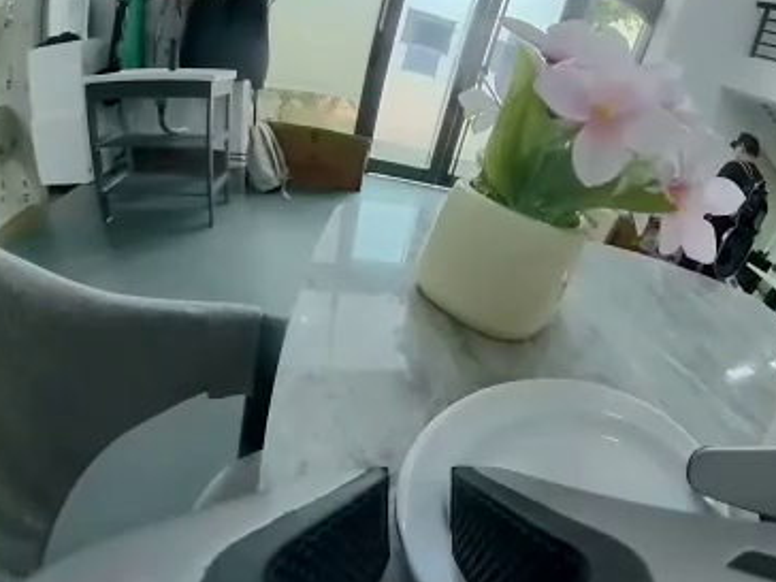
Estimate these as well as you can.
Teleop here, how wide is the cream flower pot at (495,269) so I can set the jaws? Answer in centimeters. 8.9
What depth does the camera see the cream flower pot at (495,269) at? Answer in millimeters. 180
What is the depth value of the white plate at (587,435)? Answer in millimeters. 132
